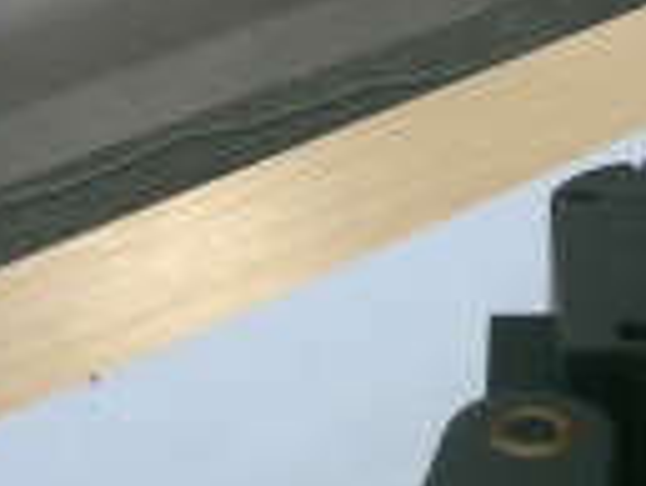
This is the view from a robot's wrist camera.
For this image, determine the depth of the spot at (x=608, y=373).

Approximately 7.8 cm.

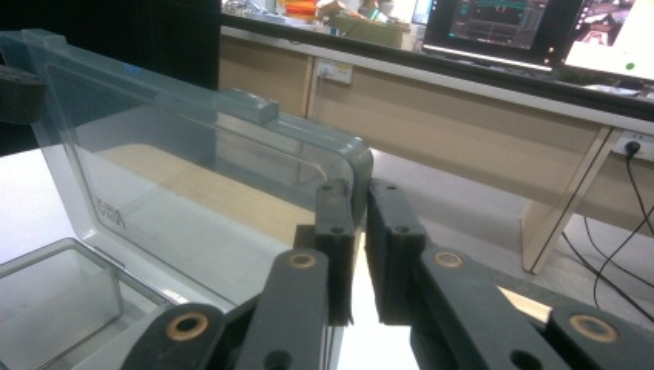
For this image, determine the depth of the spot at (x=176, y=31).

Approximately 119.8 cm.

